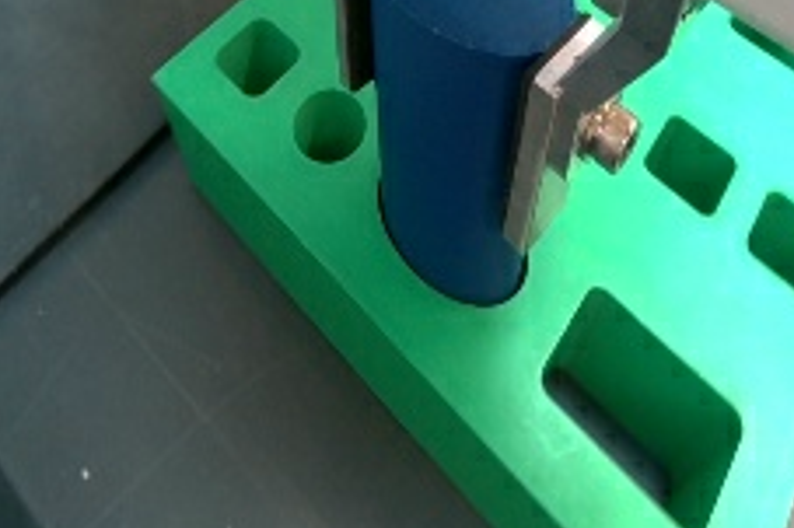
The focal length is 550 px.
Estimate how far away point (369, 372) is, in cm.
19.8
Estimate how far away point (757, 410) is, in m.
0.16
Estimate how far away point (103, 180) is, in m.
0.24
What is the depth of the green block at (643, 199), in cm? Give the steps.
Physical size ≈ 18.8 cm
Opposite edges: (400, 415), (793, 68)
Apparent size = √((793 - 400)² + (415 - 68)²) = 524 px
Distance from the camera = focal length × physical size / apparent size = 550 × 18.8 / 524 = 19.7 cm
